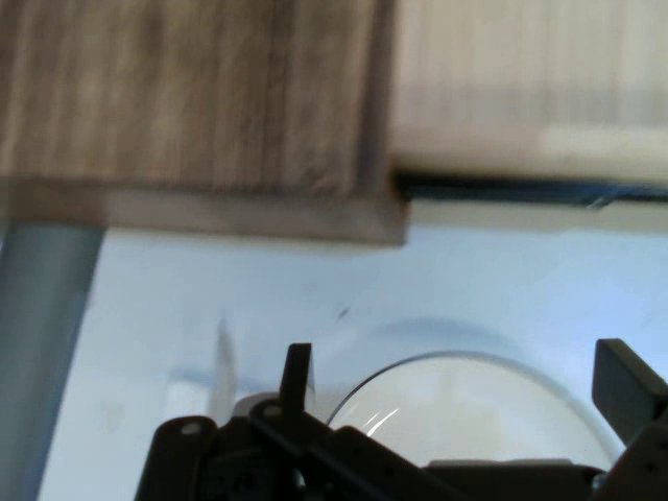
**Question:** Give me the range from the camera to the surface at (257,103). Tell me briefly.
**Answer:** The camera sees the surface at (257,103) at a depth of 12.2 inches.

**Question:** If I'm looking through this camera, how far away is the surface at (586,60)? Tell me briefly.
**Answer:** Seen from the camera, the surface at (586,60) lies at a depth of 15.7 inches.

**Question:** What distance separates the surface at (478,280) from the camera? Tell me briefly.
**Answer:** The z-distance from the camera to the surface at (478,280) is 16.0 inches.

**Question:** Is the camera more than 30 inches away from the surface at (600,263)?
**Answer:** No.

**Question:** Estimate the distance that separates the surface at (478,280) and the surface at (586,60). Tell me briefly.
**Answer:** A string stretched from the surface at (478,280) to the surface at (586,60) would measure 6.0 inches.

